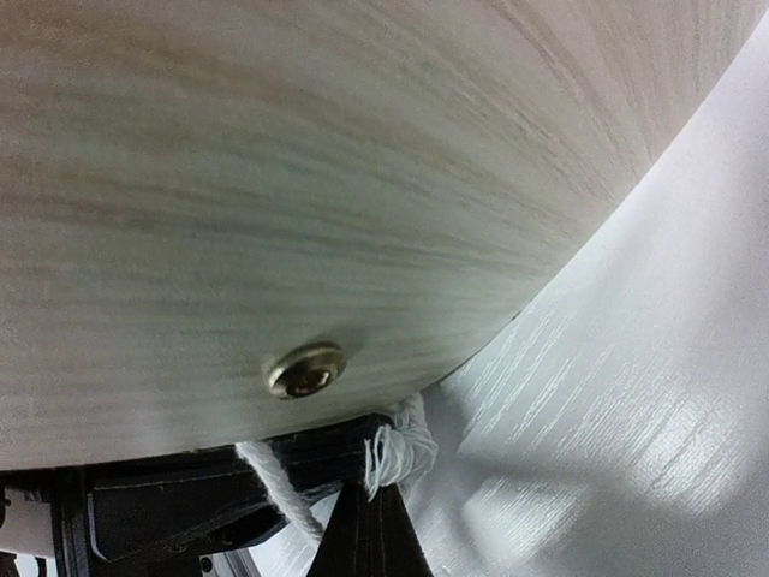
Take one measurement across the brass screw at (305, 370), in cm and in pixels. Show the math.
True span: about 1.2 cm
Endpoints: (268, 389), (344, 351)
Apparent span = sqrt((344 - 268)^2 + (389 - 351)^2) = 85 px
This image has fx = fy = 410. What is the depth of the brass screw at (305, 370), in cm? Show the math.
Distance = focal length * true span / apparent span = 410 * 1.2 / 85 = 5.8 cm
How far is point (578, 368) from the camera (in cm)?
7.7
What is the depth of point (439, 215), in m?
0.046
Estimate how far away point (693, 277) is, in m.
0.061
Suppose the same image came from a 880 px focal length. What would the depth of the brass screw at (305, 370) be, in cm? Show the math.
Distance = focal length * true span / apparent span = 880 * 1.2 / 85 = 12.4 cm
